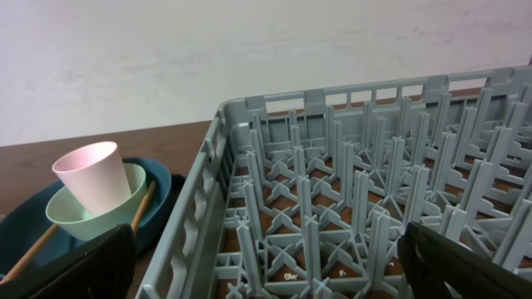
Determine if the cup at [89, 169] is positioned left of the end effector. Return a boolean.

True

How far is the mint-green bowl at [67, 213] from where the fingertips are? Give it in centimetres. Number only.

34.9

In gripper-forward terms, how far away is the cup at [89, 169] from the tips? Give it in centimetres. Number only.

20.0

